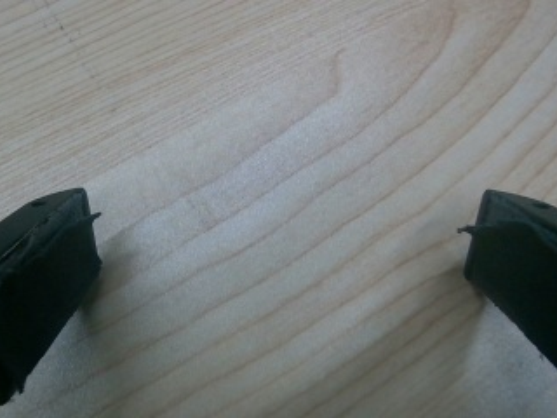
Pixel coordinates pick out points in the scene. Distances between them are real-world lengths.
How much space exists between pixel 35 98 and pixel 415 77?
12.2cm

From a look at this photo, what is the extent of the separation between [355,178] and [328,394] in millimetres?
56

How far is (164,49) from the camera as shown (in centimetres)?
12.5

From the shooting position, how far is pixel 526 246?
0.072m

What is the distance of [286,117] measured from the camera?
0.381 ft

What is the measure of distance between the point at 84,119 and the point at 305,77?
0.071m

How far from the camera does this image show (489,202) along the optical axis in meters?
0.082

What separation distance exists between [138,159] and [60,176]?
23 millimetres

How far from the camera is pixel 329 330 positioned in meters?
0.092

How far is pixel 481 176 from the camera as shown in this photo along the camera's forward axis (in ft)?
0.366

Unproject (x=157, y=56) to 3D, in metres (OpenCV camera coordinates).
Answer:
(-0.040, -0.051, 0.123)

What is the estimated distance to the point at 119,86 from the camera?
11.8 cm

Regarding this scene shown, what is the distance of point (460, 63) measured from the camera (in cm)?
12.8

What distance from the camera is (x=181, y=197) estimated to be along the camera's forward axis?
104 millimetres

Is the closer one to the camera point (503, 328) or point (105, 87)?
point (503, 328)

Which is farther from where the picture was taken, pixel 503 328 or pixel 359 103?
pixel 359 103

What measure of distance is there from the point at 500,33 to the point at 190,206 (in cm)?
12.1

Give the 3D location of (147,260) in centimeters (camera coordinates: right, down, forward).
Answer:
(-3.4, 1.3, 9.6)

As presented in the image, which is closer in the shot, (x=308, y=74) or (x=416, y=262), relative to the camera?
(x=416, y=262)

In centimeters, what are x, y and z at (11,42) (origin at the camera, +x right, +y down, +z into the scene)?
(-9.2, -5.7, 12.3)

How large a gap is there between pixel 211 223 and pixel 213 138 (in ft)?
0.089
